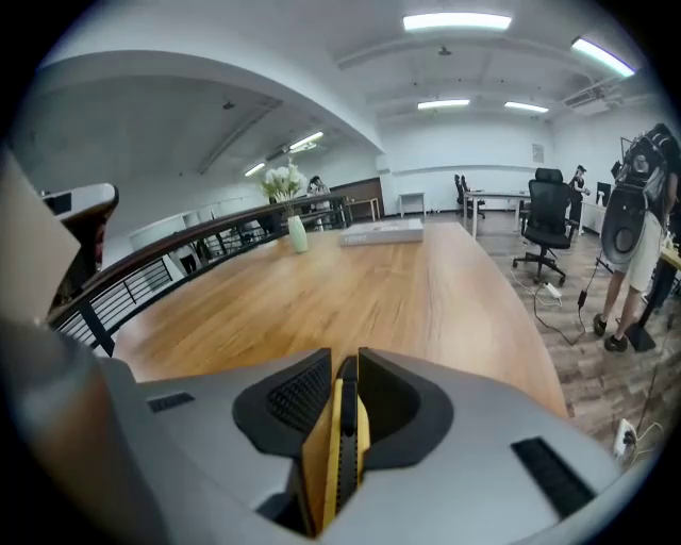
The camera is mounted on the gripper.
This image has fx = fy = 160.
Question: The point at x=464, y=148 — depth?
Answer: 340.2 cm

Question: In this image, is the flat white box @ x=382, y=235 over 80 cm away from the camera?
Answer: nope

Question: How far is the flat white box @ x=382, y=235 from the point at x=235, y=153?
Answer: 664.8 cm

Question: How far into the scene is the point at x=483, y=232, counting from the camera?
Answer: 263.0 cm

